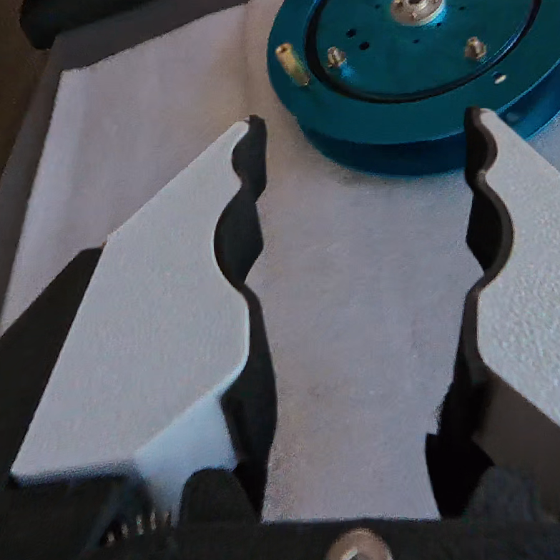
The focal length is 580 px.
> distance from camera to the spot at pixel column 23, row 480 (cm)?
7.1cm.
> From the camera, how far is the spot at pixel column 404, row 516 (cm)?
15.6cm.
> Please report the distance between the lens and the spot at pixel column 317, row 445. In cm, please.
17.4cm.
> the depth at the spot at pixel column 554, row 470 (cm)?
6.7cm.
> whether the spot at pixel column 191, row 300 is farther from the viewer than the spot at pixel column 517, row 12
Nope.
